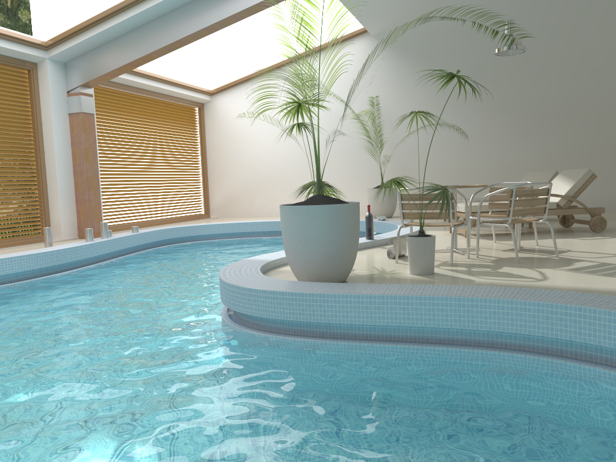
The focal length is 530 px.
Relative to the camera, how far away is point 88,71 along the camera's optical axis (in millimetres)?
9066

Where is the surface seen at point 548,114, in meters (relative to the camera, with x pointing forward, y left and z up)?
(11.21, -5.06, 2.45)

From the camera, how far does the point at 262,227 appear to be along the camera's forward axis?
10937 millimetres

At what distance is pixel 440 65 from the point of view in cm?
1185

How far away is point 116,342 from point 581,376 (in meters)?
2.97

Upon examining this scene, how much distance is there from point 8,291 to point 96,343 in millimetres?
2901

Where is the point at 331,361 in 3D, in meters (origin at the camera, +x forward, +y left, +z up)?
(3.20, -0.14, -0.78)

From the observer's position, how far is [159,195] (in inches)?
492

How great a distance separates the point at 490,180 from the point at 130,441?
10.8m

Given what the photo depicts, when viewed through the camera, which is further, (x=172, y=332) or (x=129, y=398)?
(x=172, y=332)

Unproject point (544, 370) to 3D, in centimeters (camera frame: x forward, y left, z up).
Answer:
(291, -129, -76)

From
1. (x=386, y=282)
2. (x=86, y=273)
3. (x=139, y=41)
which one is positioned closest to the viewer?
(x=386, y=282)

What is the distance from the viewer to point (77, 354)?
3562 millimetres

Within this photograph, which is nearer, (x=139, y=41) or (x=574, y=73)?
(x=139, y=41)

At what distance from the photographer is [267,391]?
2.77 metres

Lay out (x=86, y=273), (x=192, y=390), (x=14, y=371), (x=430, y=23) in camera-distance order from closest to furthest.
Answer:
(x=192, y=390) < (x=14, y=371) < (x=86, y=273) < (x=430, y=23)

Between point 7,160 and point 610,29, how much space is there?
1150 cm

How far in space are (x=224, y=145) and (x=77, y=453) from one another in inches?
478

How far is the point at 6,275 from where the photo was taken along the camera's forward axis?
652cm

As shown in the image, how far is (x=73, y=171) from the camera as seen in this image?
9.37 m

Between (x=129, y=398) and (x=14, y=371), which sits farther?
(x=14, y=371)

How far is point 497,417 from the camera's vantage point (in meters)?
2.37

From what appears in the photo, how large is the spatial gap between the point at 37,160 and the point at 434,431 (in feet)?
28.4
